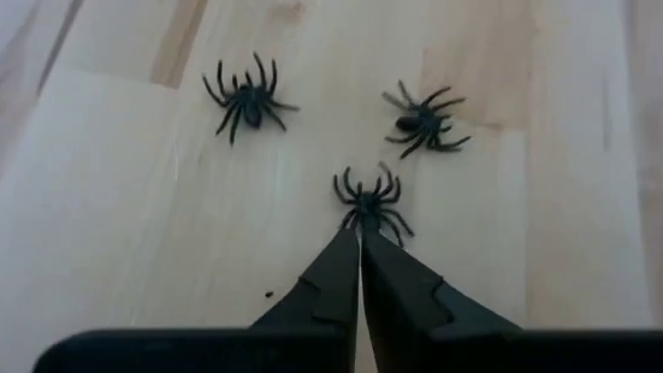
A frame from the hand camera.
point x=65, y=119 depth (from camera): 12.7 cm
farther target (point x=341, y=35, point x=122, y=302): point x=341, y=35
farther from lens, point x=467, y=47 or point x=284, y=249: point x=467, y=47
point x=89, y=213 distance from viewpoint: 12.0 cm
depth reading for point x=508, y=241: 13.7 cm
